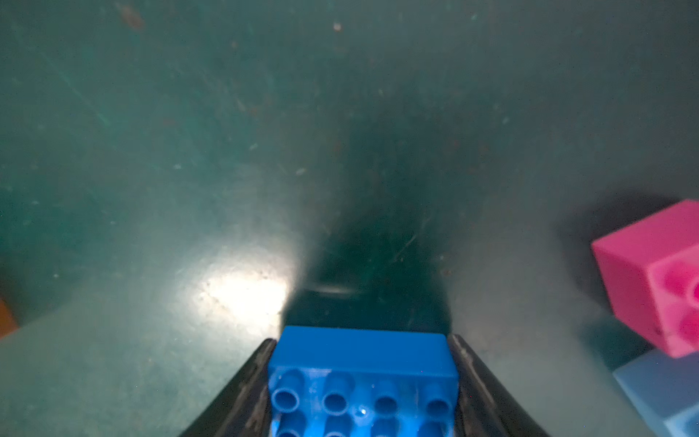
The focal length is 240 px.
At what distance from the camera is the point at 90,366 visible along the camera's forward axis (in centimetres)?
11.3

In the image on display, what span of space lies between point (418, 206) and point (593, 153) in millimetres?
58

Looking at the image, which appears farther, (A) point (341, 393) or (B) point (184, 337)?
(B) point (184, 337)

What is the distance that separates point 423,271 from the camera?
0.09m

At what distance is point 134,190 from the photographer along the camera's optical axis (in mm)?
92

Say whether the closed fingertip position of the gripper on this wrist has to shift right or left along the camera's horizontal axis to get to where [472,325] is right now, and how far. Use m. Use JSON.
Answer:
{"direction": "right", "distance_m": 0.047}

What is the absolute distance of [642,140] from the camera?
0.08 m

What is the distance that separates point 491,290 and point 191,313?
12.1 centimetres

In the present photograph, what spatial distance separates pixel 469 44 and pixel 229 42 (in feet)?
0.25

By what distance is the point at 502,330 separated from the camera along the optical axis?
0.315 feet

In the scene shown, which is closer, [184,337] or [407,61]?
[407,61]

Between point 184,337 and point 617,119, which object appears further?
point 184,337

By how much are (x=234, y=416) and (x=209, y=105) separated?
0.298ft

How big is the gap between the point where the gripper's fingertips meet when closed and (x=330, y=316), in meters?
0.02

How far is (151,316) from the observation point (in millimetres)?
105

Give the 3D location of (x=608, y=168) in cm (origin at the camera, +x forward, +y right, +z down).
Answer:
(8.0, 8.4, -1.4)

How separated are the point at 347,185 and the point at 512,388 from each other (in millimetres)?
103

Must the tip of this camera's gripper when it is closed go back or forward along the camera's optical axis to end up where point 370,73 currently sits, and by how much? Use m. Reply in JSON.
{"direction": "back", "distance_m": 0.017}

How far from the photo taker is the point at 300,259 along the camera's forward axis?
9.5cm

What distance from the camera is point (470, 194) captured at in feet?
0.28

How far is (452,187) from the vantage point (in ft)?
0.28

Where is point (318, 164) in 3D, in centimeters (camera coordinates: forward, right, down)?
(8.6, -1.2, -1.7)

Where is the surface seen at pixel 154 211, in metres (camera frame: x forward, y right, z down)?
(0.094, -0.075, -0.002)

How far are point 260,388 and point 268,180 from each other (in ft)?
0.21

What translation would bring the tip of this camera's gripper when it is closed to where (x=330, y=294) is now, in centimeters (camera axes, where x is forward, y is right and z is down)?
(0.2, -0.9, -2.1)
